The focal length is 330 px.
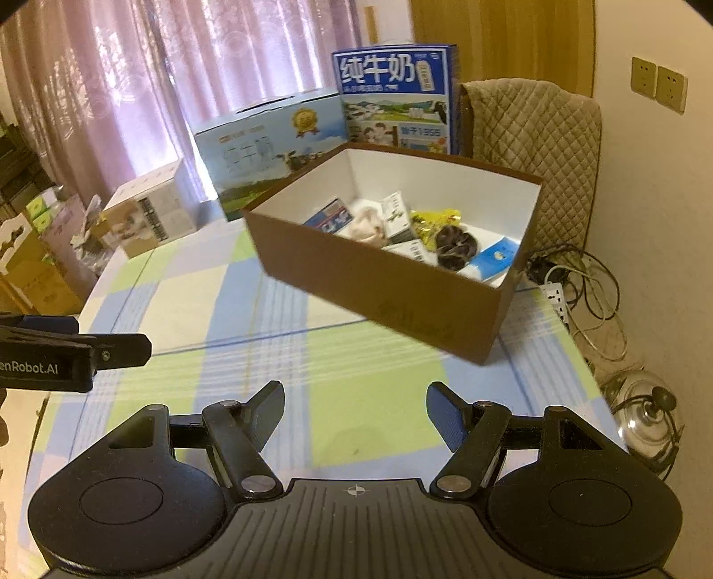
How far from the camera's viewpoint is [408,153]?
486mm

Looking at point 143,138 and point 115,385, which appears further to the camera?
point 143,138

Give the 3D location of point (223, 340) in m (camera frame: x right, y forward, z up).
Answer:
(-0.179, 0.425, -0.043)

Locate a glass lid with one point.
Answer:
[646, 423]

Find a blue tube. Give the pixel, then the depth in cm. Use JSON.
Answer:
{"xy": [495, 258], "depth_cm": 43.8}

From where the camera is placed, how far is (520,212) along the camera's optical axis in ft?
1.430

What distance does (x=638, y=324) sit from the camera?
25.72 inches

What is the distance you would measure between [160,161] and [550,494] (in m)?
1.826

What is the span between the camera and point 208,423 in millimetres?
80

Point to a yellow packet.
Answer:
[435,221]

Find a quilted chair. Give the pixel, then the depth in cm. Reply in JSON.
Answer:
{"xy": [535, 129], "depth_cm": 61.9}

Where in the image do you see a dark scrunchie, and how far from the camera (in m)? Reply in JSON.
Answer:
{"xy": [455, 245], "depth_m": 0.435}

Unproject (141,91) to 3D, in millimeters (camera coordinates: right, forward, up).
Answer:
(-1002, 1060, 1011)

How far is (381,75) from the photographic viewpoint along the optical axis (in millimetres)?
501

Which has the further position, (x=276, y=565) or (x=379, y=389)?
(x=379, y=389)

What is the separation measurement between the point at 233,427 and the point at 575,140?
929 mm

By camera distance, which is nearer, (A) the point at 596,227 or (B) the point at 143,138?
(A) the point at 596,227

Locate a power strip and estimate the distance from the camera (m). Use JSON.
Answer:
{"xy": [557, 294], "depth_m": 0.684}

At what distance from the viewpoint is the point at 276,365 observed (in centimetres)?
38.6

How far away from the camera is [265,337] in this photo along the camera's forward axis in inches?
16.51

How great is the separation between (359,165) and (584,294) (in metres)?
0.709

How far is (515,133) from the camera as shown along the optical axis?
0.624 meters

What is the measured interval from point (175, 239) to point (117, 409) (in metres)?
0.399
